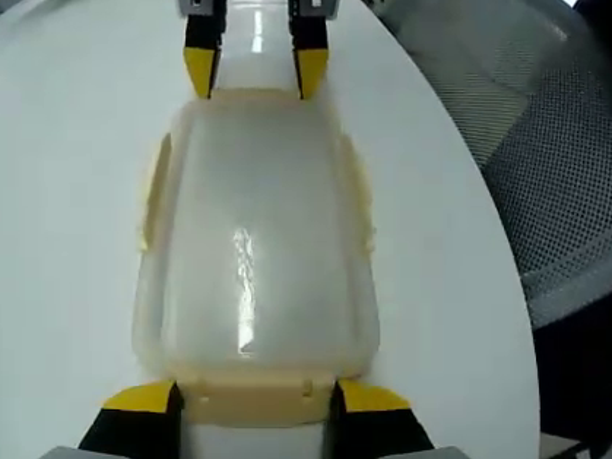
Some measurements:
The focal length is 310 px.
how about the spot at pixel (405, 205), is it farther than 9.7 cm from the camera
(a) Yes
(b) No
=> (a)
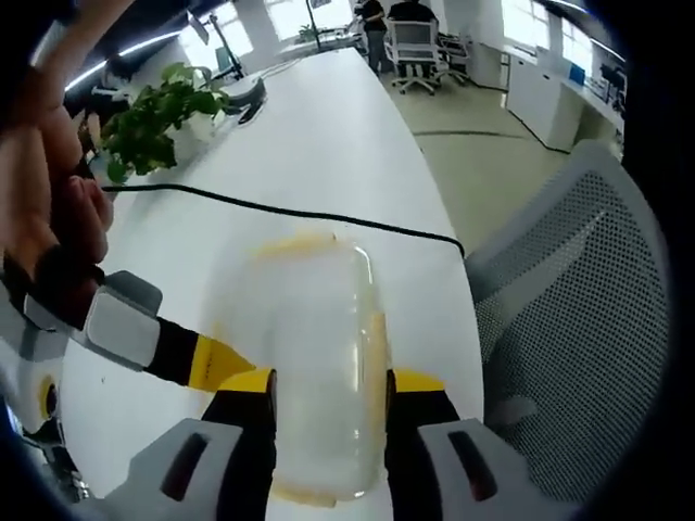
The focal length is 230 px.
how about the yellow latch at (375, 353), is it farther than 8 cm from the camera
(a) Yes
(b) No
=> (a)
